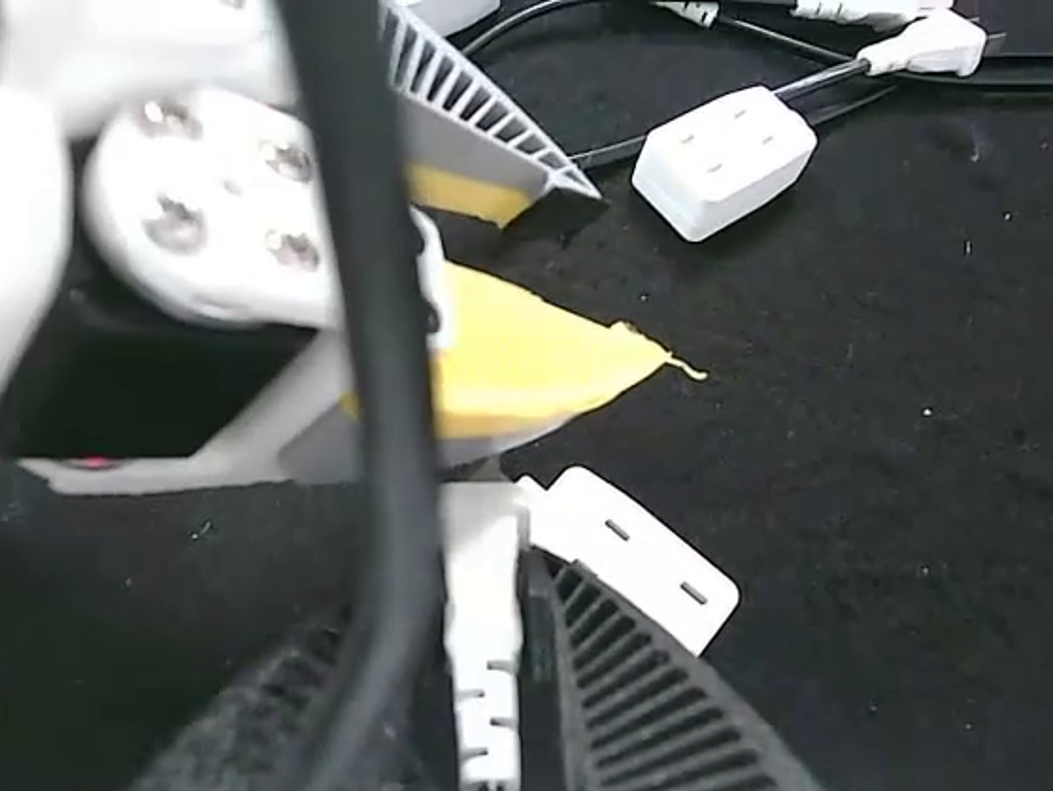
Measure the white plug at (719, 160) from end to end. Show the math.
Actual size ~ 5.1 cm
Edge pixels: (648, 200), (800, 116)
Apparent size = sqrt((800 - 648)**2 + (200 - 116)**2) = 174 px
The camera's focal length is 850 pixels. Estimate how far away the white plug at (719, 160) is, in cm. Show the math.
Distance from the camera = focal length * actual size / apparent size = 850 * 5.1 / 174 = 24.9 cm
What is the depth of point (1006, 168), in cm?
26.7
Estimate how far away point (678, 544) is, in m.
0.203
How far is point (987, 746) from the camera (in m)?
0.198
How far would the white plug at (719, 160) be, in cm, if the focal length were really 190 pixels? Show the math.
Distance from the camera = focal length * actual size / apparent size = 190 * 5.1 / 174 = 5.6 cm
